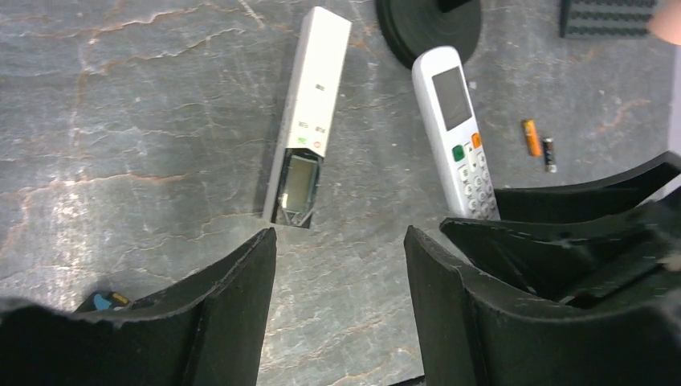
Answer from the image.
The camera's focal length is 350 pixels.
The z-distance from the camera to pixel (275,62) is 24.7 centimetres.
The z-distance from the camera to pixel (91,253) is 20.0 centimetres.
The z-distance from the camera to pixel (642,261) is 15.2 centimetres.
